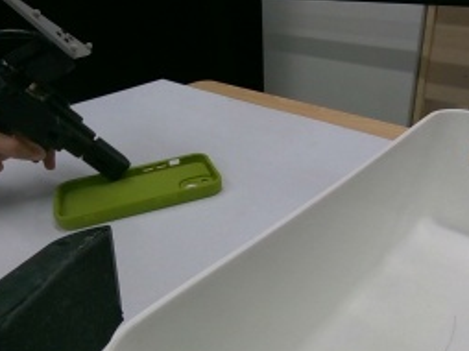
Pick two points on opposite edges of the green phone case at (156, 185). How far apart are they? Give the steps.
True size ≈ 15.2 cm
Edge pixels: (54, 208), (217, 173)
Size in the image = √((217 - 54)² + (208 - 173)²) = 167 px
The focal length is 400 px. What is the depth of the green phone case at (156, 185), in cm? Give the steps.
Depth = focal length × true size / size in the image = 400 × 15.2 / 167 = 36.4 cm
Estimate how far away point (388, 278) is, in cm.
27.4
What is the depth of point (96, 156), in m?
0.384
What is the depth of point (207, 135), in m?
0.510
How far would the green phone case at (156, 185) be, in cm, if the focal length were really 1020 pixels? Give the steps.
Depth = focal length × true size / size in the image = 1020 × 15.2 / 167 = 92.8 cm
